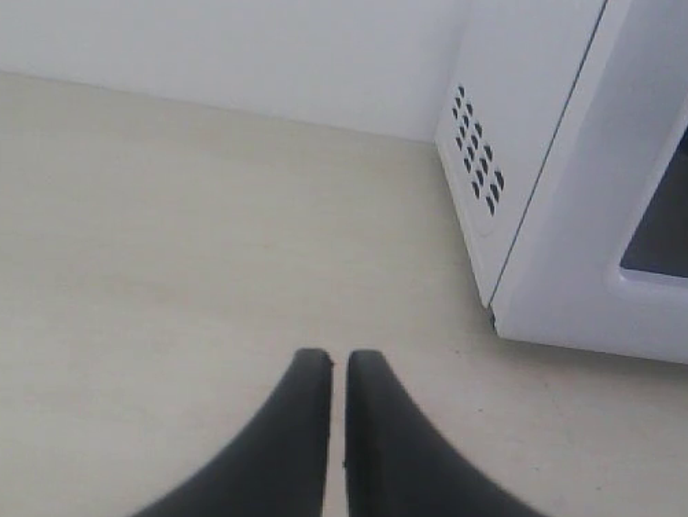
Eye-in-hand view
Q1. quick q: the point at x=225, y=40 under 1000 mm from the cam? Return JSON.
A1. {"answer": true}

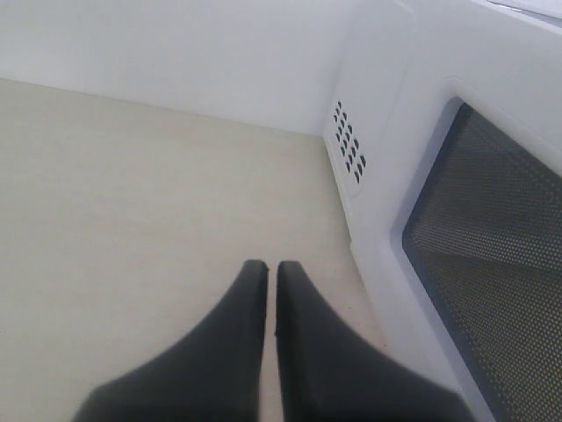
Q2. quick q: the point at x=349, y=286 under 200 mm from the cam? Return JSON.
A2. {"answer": false}

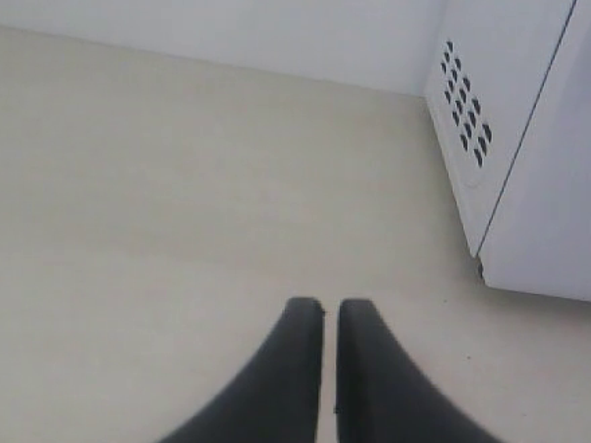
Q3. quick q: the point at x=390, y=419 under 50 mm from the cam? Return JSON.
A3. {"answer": false}

